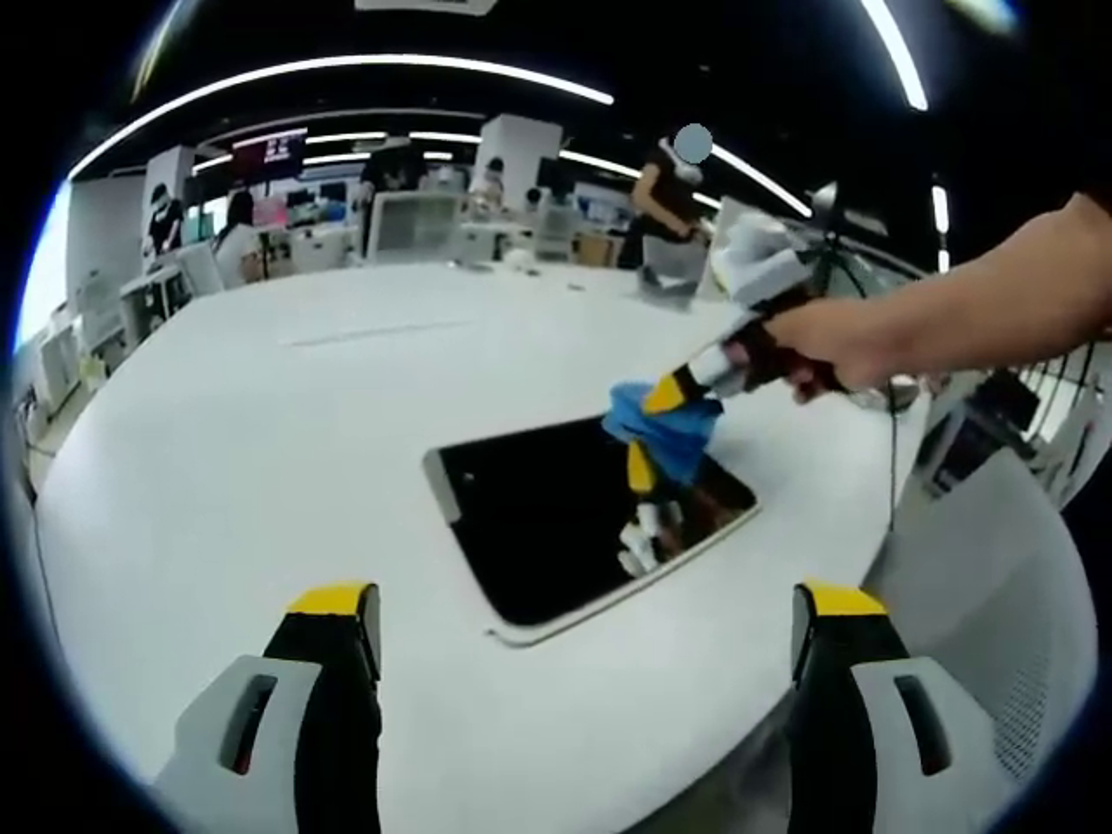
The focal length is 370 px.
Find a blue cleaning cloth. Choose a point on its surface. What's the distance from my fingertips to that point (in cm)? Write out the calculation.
Where the fingertips would meet: pixel (569, 568), depth ≈ 12.4 cm
Blue cleaning cloth: pixel (673, 435), depth ≈ 31.8 cm
Ahead = object depth - fingertip depth = 31.8 - 12.4 = 19.4 cm
Right of the fingertips ≈ 8.7 cm
Down from the fingertips ≈ -4.2 cm
Total distance = √(ahead² + right² + down²) = √(19.4² + 8.7² + (-4.2)²) = 21.7 cm
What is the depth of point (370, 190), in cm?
166.7
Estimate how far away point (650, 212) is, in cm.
142.8
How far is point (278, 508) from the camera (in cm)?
19.0
